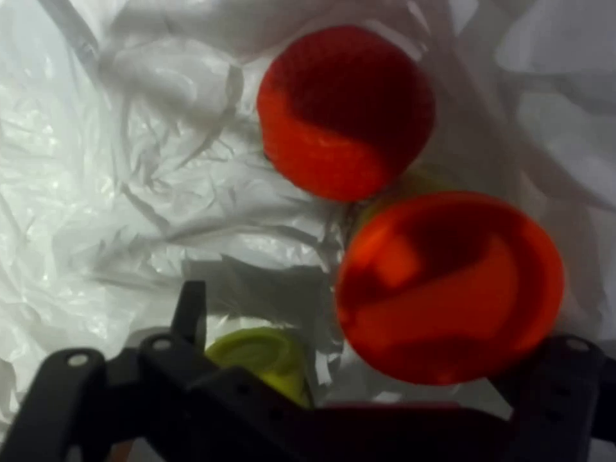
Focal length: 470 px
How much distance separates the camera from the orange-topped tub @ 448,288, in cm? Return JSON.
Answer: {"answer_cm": 11.4}
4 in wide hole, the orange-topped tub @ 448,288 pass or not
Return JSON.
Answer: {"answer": true}
